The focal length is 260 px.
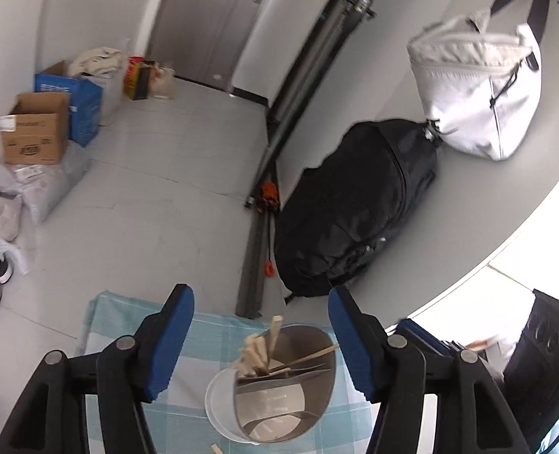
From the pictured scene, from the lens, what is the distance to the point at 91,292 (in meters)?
0.640

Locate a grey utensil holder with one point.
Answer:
(285,387)

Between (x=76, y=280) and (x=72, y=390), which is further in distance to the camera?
(x=76, y=280)

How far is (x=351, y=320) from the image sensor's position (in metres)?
0.095

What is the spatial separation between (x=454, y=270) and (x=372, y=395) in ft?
1.366

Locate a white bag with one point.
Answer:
[477, 87]

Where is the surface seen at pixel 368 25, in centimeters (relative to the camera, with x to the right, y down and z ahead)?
(38.3, -81.5, 79.9)

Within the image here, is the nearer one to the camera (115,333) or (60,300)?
(115,333)

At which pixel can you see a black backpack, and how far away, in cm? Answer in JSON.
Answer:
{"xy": [354, 208], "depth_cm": 46.9}

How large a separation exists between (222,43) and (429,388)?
2423 millimetres

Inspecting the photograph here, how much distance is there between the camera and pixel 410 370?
0.217 feet

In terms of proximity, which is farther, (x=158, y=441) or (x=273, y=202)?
(x=273, y=202)

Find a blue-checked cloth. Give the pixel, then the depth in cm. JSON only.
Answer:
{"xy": [123, 318], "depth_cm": 30.0}

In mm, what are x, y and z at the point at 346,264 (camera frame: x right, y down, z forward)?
(140, 77, 535)

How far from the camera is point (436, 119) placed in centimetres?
33.9

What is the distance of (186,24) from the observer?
1.625 metres

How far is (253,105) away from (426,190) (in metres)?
2.026

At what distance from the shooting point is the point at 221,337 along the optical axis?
1.177ft

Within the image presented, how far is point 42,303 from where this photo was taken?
51.8 centimetres

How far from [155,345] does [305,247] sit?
0.504 metres

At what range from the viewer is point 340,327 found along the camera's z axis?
104mm
